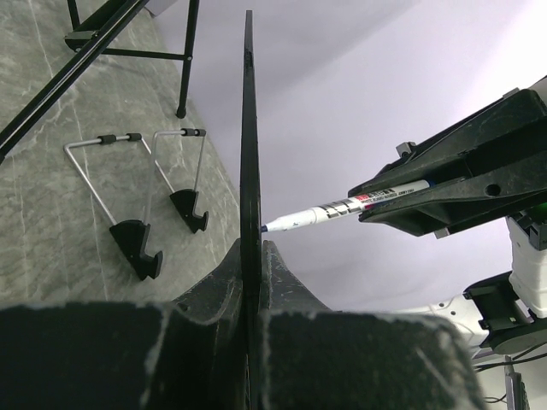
(1) Which object has the greater depth, point 45,14 or point 327,137?
Solution: point 327,137
(2) I'm checking: point 465,180 further than 30 centimetres from the camera? Return a boolean.
Solution: false
(3) Find which of point 424,217 and point 446,84 lies farther from the camera.
Solution: point 446,84
(4) Point 462,216 — depth (cm)? Round it.
Solution: 23 centimetres
